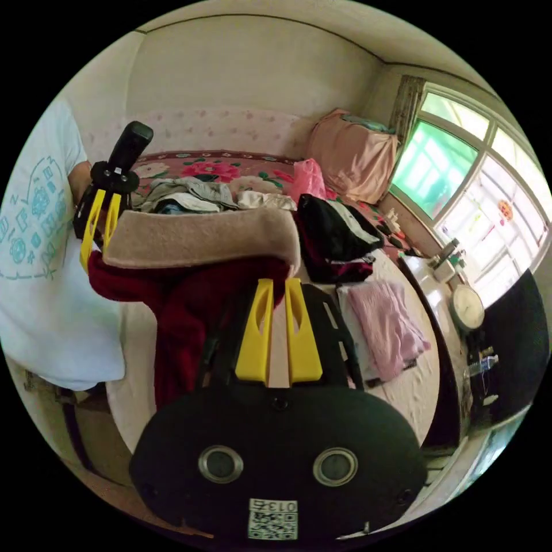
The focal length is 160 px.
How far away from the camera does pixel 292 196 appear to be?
1.006 metres

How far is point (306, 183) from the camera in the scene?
0.893 metres

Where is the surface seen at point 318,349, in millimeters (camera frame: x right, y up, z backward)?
(19, -32, -68)

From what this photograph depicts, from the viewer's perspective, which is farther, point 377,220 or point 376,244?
point 377,220

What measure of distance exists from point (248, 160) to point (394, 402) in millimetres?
2303

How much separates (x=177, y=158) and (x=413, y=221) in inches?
105.82

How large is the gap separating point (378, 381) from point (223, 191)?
41.27 inches

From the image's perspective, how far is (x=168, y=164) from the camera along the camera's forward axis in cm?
120.2

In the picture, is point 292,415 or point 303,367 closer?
point 292,415

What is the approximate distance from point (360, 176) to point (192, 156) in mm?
1955

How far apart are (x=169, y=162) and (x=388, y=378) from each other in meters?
2.363

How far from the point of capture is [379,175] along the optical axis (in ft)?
4.363

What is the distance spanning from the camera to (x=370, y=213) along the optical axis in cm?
143.0

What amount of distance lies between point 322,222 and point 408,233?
4.605 ft

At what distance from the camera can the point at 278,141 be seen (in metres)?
1.772

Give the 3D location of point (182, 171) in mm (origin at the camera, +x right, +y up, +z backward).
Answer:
(-876, 996, -1133)

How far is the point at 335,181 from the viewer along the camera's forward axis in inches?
59.89

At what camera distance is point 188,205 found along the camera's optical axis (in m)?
0.584

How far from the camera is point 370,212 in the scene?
145.6cm

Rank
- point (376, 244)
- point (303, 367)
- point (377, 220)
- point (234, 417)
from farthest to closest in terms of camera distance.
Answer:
point (377, 220) → point (376, 244) → point (303, 367) → point (234, 417)

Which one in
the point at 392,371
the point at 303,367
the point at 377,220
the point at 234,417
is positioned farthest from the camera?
the point at 377,220

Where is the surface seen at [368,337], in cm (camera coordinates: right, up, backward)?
(28.1, -17.7, -43.2)
